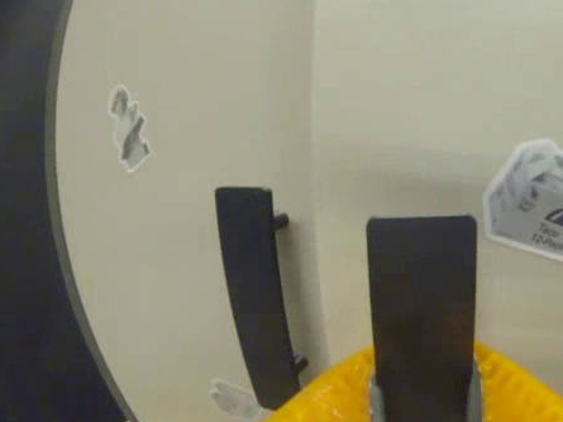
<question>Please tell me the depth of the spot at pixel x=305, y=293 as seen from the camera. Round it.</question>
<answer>9 in</answer>
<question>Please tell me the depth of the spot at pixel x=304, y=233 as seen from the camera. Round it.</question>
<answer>9 in</answer>
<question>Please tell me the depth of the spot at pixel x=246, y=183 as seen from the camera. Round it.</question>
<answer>9 in</answer>
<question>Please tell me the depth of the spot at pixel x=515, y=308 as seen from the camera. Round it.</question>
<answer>6 in</answer>
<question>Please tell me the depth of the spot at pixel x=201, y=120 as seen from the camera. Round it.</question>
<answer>9 in</answer>
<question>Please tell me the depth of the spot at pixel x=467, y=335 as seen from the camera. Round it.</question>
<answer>4 in</answer>
